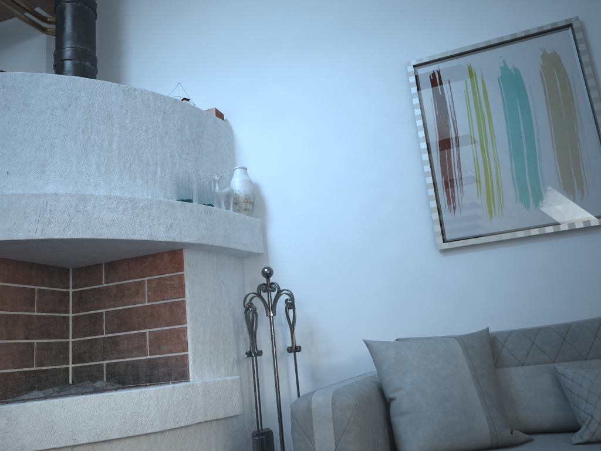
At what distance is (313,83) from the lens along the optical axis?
3448mm

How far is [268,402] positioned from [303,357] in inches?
13.8

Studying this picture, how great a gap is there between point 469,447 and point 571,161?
1708mm

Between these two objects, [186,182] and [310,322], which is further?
[310,322]

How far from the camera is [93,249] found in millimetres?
2709

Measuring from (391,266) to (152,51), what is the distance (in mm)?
2464

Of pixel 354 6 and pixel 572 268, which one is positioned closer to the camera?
pixel 572 268

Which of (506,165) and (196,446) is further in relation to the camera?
(506,165)

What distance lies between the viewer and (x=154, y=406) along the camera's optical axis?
2453 mm

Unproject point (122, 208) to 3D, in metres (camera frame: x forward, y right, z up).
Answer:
(2.59, -0.89, 0.09)

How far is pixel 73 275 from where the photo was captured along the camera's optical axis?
122 inches

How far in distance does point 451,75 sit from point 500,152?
566 millimetres

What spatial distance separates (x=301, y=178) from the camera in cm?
335

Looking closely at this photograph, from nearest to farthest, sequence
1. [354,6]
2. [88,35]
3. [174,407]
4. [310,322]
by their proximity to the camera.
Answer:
[174,407]
[310,322]
[354,6]
[88,35]

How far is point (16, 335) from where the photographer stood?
2679 millimetres

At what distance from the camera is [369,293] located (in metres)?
3.06

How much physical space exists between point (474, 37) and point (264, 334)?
2209 millimetres

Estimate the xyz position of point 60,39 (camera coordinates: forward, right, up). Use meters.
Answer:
(3.62, -1.67, 1.29)

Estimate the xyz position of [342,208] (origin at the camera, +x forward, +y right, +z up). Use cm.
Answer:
(321, 26, 11)

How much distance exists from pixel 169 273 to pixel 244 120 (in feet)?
4.10

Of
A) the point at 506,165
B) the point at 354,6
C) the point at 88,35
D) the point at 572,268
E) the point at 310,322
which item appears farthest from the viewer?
the point at 88,35

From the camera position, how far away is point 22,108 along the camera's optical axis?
2.67 metres

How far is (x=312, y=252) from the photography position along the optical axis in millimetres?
3225
